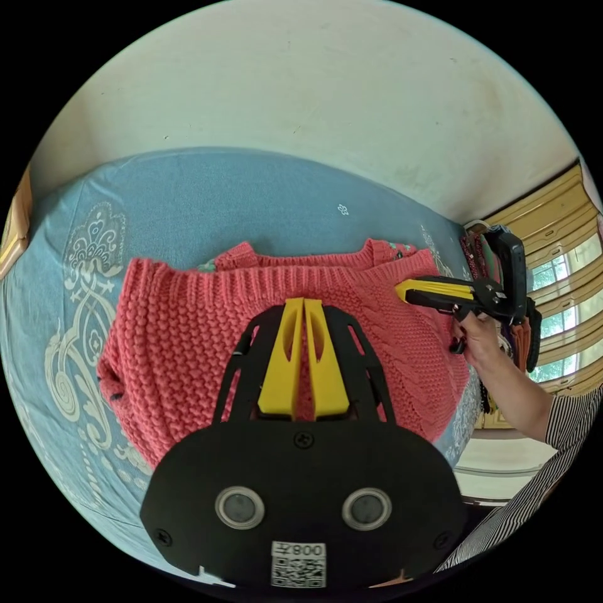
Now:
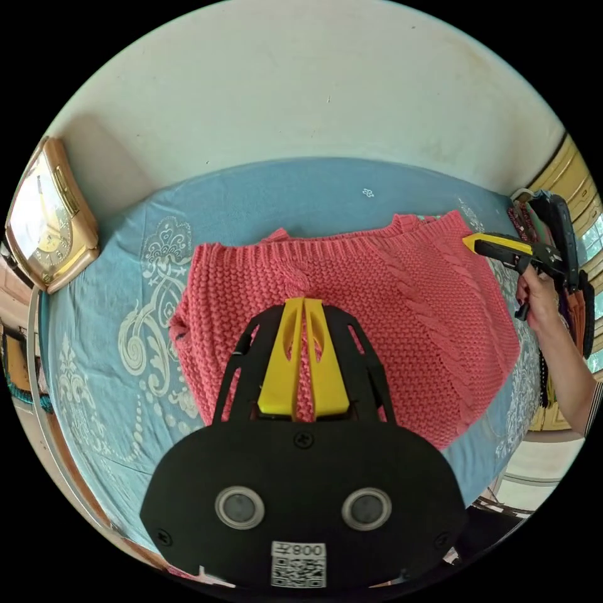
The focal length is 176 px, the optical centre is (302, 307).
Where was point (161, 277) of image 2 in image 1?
[84, 291]
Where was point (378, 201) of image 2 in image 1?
[352, 221]
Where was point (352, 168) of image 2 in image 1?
[329, 178]
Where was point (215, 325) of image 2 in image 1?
[161, 390]
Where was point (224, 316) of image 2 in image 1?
[171, 376]
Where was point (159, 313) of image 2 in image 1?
[84, 344]
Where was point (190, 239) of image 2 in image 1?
[123, 239]
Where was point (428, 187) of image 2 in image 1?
[397, 211]
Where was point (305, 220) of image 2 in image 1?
[273, 233]
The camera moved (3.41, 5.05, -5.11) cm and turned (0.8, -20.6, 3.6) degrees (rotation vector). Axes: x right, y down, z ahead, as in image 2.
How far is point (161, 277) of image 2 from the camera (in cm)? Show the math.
Same point in image 1: (84, 291)
Lens distortion: too large to triangulate
Depth ≈ 24.9 cm
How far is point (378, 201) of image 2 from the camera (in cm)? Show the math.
Same point in image 1: (352, 221)
Lens distortion: too large to triangulate
Depth ≈ 32.6 cm
